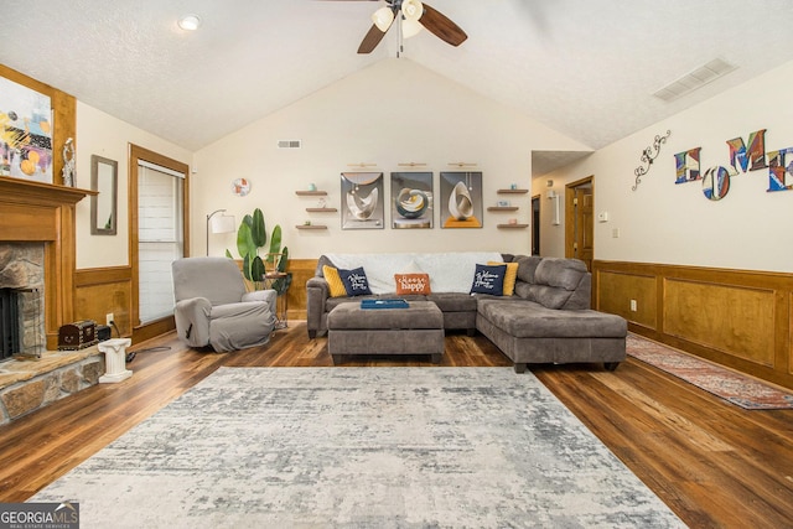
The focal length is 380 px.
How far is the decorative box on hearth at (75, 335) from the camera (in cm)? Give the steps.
Edges: (57, 336), (97, 336)
True span ~ 29.0 cm
Apparent span = 97 - 57 = 40 px
Depth = focal length * true span / apparent span = 380 * 29.0 / 40 = 275.5 cm
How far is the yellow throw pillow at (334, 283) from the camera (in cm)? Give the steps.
Edges: (326, 264), (338, 297)
True span ~ 40.2 cm
Apparent span = sqrt((338 - 326)**2 + (297 - 264)**2) = 35 px
Depth = focal length * true span / apparent span = 380 * 40.2 / 35 = 436.5 cm
